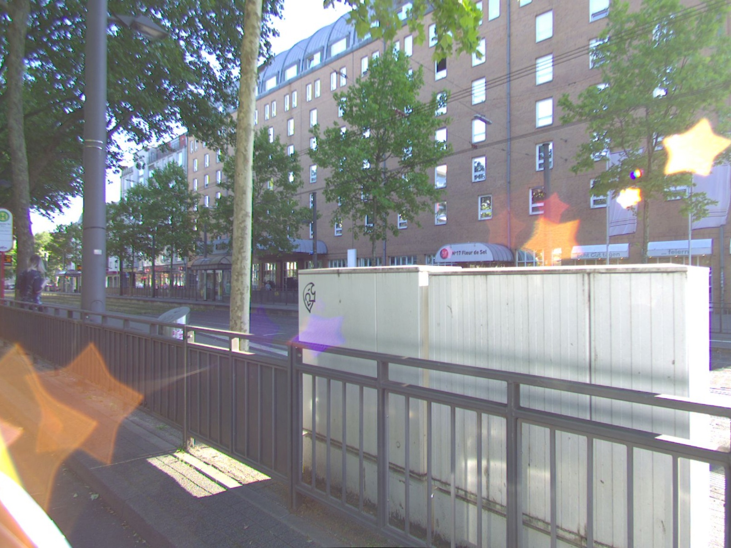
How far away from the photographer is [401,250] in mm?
37423

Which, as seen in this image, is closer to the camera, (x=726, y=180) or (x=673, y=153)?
(x=673, y=153)

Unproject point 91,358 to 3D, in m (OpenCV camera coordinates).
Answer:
(-3.48, 1.05, 5.91)

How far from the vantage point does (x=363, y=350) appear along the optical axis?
11.0 metres

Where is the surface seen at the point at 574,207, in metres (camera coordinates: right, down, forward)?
(12.85, -3.97, 27.59)

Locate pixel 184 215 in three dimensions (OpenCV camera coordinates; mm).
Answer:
(-15066, -4772, 38520)

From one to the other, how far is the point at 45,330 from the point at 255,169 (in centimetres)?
503

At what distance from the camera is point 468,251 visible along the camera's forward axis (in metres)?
29.7

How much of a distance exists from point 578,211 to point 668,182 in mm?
17392

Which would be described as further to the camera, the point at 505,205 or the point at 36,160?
the point at 505,205

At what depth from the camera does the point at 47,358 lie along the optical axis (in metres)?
7.05

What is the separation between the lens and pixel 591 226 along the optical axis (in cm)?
2686

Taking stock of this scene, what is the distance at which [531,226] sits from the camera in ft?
97.0

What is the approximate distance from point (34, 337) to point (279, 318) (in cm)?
1393

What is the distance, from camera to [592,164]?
14.4 metres

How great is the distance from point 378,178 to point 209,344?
46.3 feet

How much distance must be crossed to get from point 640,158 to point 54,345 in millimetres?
14333

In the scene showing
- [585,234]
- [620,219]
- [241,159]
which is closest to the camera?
[241,159]

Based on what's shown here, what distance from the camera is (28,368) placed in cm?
741

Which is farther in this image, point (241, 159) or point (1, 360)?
point (1, 360)

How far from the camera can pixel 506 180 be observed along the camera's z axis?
101 ft

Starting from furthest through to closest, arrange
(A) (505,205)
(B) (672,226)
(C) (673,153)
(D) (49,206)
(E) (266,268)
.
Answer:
(E) (266,268) > (D) (49,206) > (A) (505,205) > (B) (672,226) > (C) (673,153)

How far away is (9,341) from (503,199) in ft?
92.0
